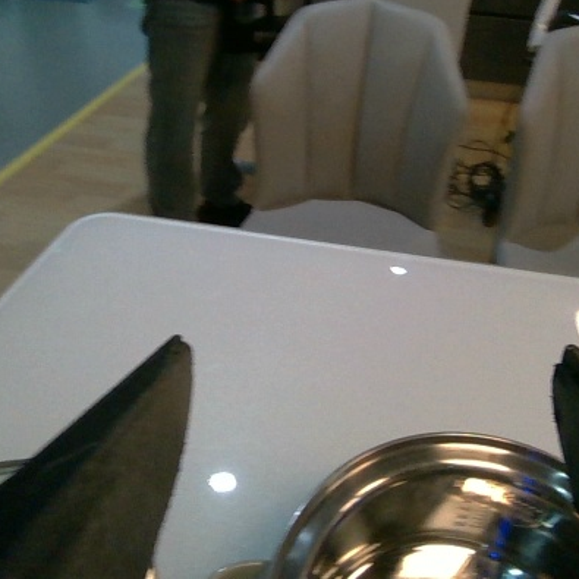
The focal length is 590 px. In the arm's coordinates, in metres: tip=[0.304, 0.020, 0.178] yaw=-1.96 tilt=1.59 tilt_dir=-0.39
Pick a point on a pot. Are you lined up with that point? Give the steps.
Pot: pixel (436, 521)
Spot straight below the gripper: below the image
Offset right in the image ≈ 0.083 m
Offset up in the image ≈ 0.150 m
Image right, in the arm's axes = (cos(yaw), sin(yaw)) = (cos(-1.96), sin(-1.96)) = (-0.379, -0.925)
Image up, in the arm's axes = (-sin(yaw), cos(yaw)) = (0.925, -0.379)
Move = offset right × image right + offset up × image up = 0.083 × (-0.379, -0.925) + 0.150 × (0.925, -0.379) = (0.107, -0.134) m
New position = tip + move = (0.304, 0.020) + (0.107, -0.134) = (0.411, -0.114) m
Distance to move = √(0.107² + (-0.134)²) = 0.171 m
Lined up (within 0.02 m)? 0.171 ≥ 0.02, so no
